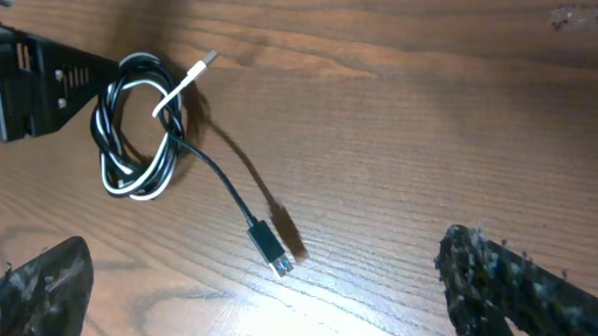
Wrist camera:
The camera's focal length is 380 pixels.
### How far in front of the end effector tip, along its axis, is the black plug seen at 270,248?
13.7 cm

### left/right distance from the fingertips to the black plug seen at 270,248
right by 1.0 cm

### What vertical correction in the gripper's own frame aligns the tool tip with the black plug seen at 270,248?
down by 11.5 cm

